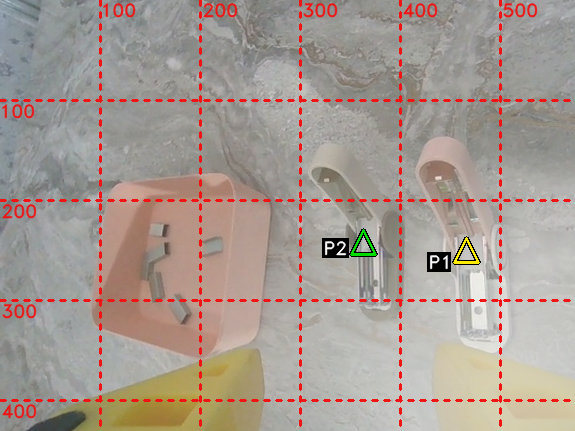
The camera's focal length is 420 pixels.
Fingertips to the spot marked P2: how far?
6.2 in

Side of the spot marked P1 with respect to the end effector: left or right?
right

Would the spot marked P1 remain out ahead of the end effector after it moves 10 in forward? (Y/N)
N

